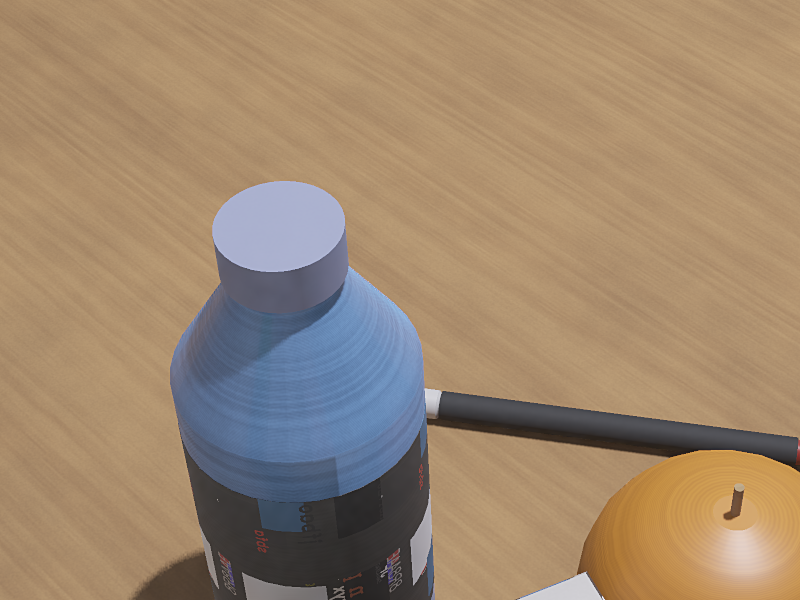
Q: How far from the camera would you say pixel (583, 423) is?
A: From the viewpoint of this photo, pixel (583, 423) is 21 in away.
Q: need distance the bottle at (303, 413) to the pen at (606, 426)
A: The vector from the bottle at (303, 413) to the pen at (606, 426) has a length of 6 in.
Q: Checking: how far is pixel (226, 361) from pixel (559, 534)?
A: From pixel (226, 361) to pixel (559, 534) it is 6 in.
Q: What's the distance from my viewpoint to the bottle at (303, 413)?
A: Measured from the camera, the bottle at (303, 413) is 15 in away.
Q: Pick the farther one: the pen at (606, 426) or pixel (226, 361).
A: For the pen at (606, 426) versus pixel (226, 361), the deeper object is the pen at (606, 426).
